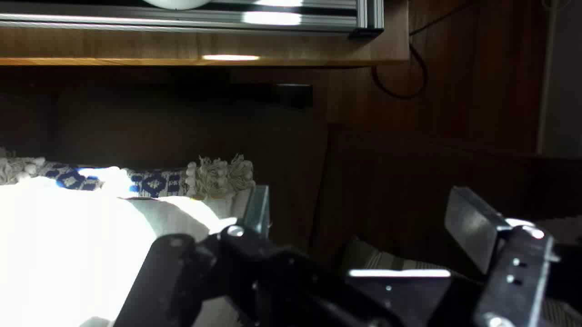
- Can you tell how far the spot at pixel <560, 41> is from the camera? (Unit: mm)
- Roughly 1343 millimetres.
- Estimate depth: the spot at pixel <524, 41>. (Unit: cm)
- The camera is 137.2 centimetres from the spot at pixel <524, 41>.
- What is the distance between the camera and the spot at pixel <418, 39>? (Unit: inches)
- Maybe 50.9 inches.
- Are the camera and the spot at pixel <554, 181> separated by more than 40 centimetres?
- Yes.
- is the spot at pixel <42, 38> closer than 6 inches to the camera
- No.
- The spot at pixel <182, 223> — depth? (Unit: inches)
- Estimated at 17.8 inches.
